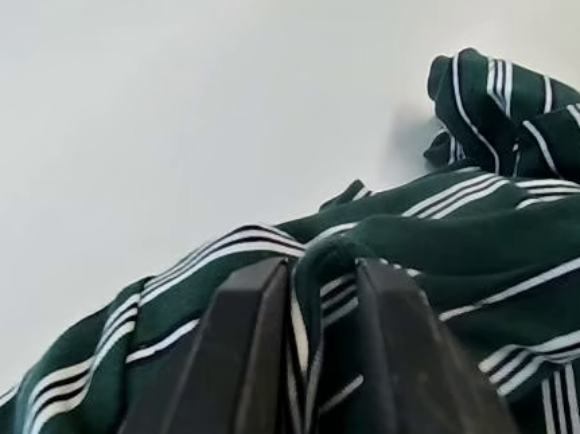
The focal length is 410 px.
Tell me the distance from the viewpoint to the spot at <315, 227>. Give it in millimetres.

Depth: 123 mm.

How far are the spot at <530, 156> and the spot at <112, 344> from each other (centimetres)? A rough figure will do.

roughly 16 cm

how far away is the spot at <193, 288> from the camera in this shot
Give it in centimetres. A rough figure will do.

Estimated at 10 cm.

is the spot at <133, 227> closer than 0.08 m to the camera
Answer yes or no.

No.

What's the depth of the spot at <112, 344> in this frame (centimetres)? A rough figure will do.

I'd say 10 cm.

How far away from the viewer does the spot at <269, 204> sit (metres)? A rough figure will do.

It's 0.17 m away.

